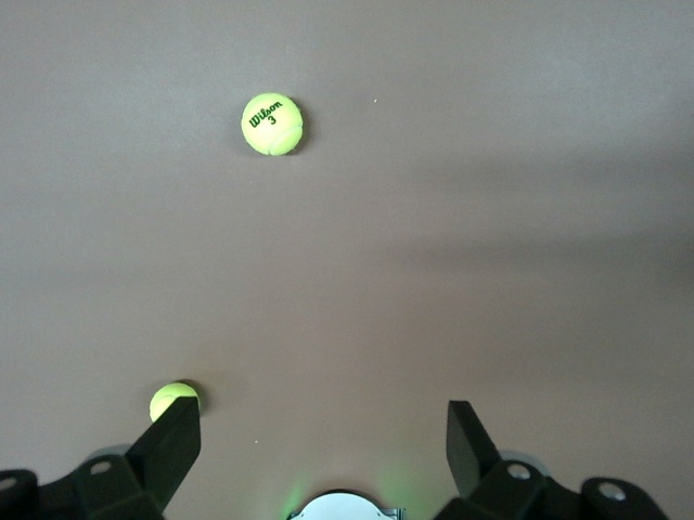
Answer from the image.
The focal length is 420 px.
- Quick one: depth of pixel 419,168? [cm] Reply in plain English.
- Pixel 419,168 is at a depth of 52.6 centimetres.
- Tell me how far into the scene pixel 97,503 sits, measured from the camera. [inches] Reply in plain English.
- The range from the camera to pixel 97,503 is 3.5 inches.
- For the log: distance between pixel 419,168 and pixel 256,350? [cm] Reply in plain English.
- The straight-line distance between pixel 419,168 and pixel 256,350 is 34.0 centimetres.
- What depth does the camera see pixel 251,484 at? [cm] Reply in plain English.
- Pixel 251,484 is at a depth of 68.6 centimetres.
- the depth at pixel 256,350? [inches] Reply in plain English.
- Pixel 256,350 sits 23.9 inches from the camera.
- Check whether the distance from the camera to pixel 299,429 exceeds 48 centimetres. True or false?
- True
